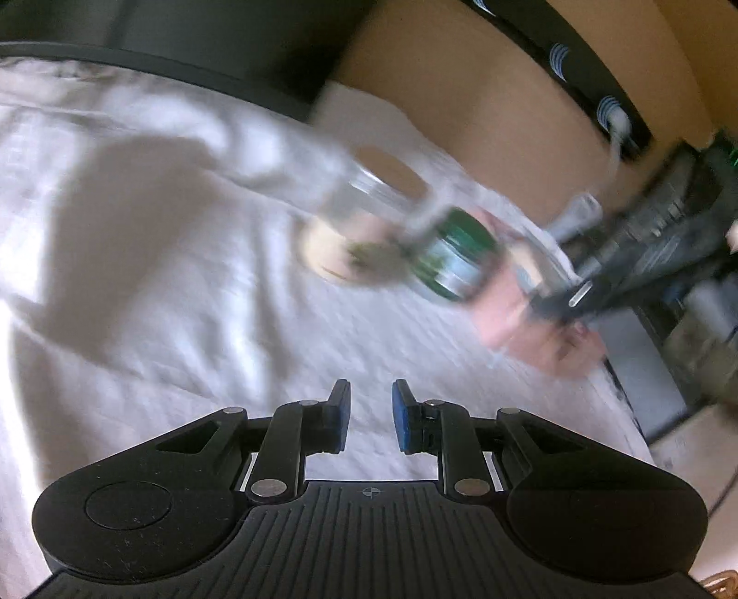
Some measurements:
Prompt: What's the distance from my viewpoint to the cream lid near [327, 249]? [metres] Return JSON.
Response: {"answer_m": 0.269}

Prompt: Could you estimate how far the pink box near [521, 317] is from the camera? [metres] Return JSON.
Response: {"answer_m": 0.315}

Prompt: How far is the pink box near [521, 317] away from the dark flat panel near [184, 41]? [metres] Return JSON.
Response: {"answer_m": 0.410}

